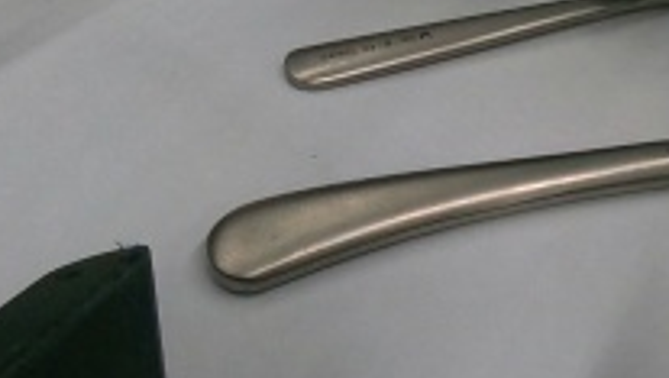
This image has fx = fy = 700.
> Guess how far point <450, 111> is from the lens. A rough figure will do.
Approx. 17 centimetres.
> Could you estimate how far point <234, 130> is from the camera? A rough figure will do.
Approx. 16 centimetres.
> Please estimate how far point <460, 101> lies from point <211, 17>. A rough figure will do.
Approx. 7 centimetres.
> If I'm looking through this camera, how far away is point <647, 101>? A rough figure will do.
Approx. 18 centimetres.
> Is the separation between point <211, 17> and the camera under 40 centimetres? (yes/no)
Yes.
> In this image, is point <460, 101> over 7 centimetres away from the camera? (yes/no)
Yes.
